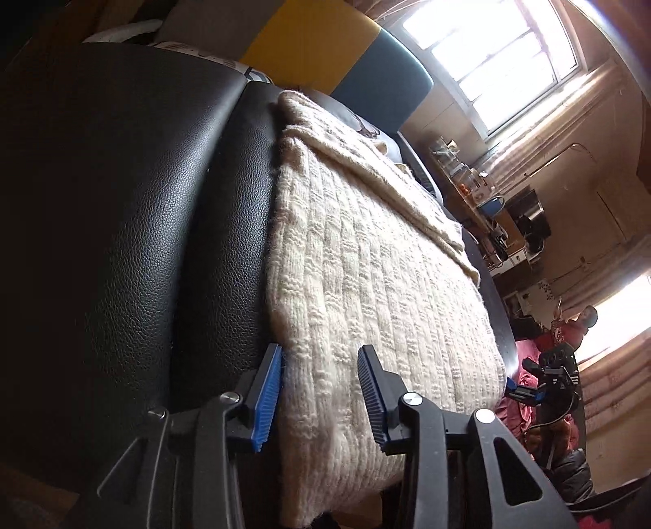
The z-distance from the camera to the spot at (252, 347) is 132 millimeters.
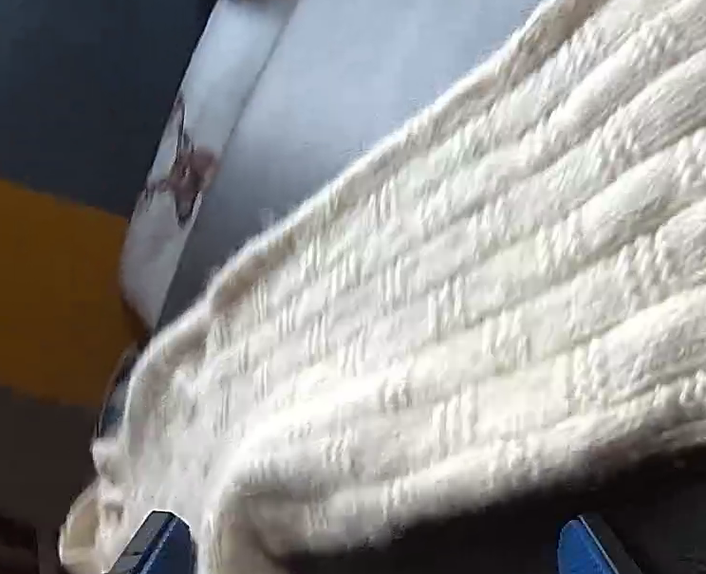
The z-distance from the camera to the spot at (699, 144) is 100 millimeters.
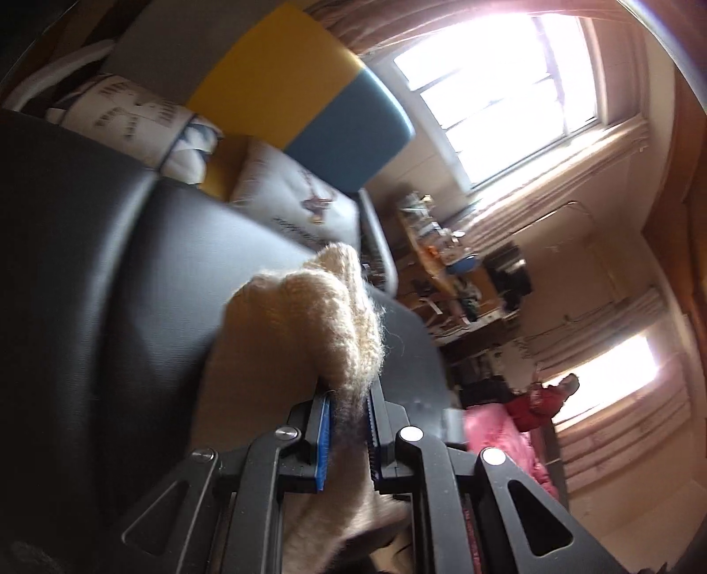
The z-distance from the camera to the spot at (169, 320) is 240 millimeters.
